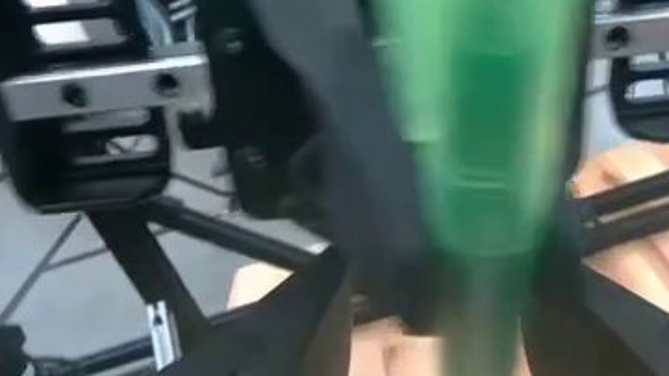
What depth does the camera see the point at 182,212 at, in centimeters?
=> Maybe 60.2cm.
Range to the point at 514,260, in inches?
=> Depth: 2.7in.
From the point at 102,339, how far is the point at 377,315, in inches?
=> 81.2in
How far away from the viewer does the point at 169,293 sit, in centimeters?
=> Its depth is about 63.9cm.
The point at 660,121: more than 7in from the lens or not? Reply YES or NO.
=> NO
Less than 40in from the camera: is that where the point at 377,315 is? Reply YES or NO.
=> YES
